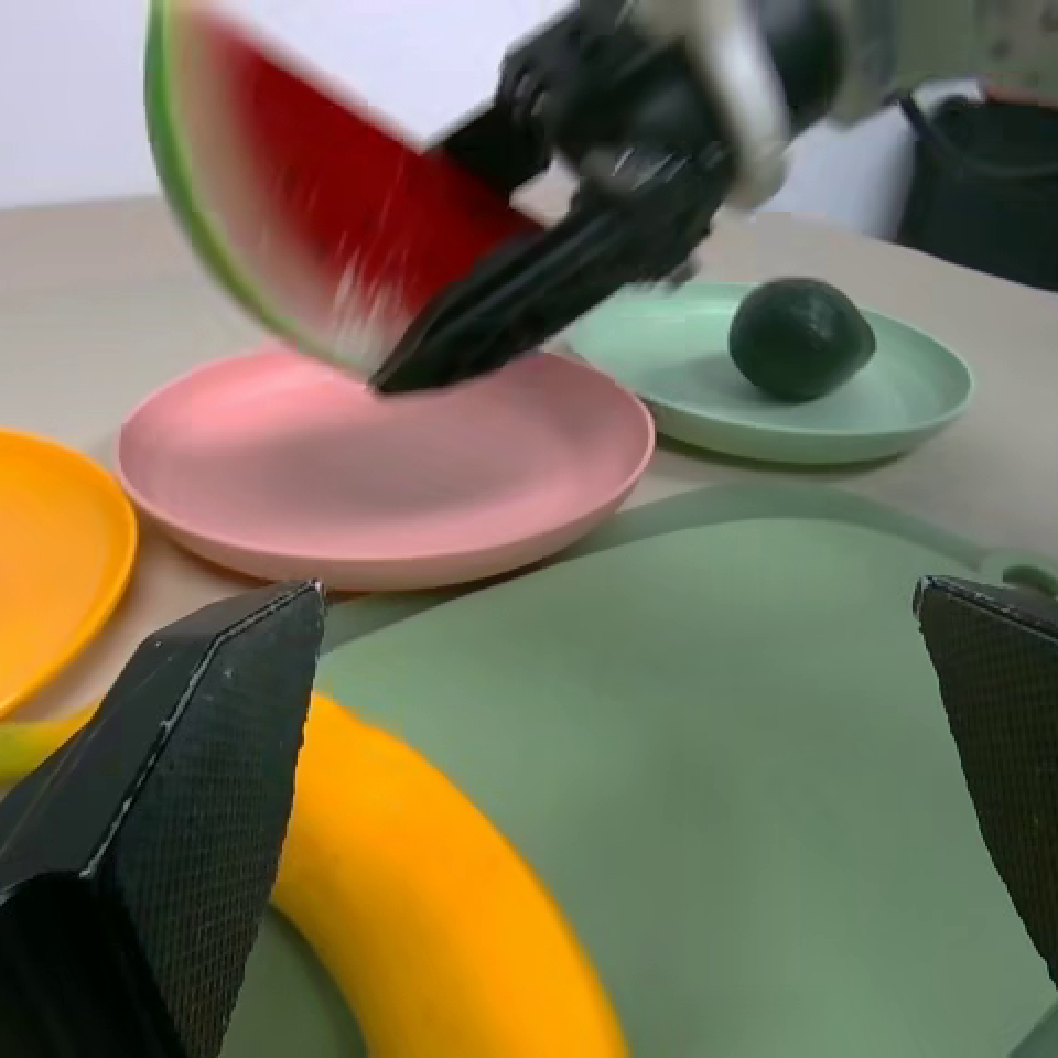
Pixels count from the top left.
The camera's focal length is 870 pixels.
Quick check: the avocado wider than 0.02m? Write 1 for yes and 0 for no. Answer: 1
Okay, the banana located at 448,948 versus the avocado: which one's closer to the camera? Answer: banana
